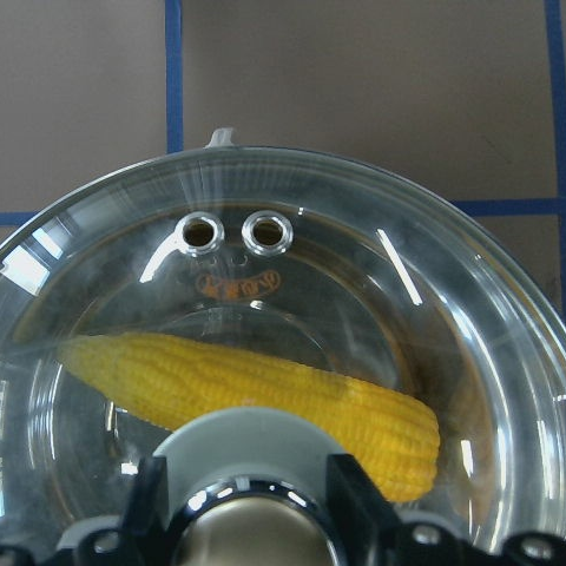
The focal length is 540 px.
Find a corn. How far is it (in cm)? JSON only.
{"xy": [170, 380], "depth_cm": 24.1}
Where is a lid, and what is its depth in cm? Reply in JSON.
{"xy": [181, 218], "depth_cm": 24.0}
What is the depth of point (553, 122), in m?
0.339
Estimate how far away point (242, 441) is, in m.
0.157
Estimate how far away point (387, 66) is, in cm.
34.3
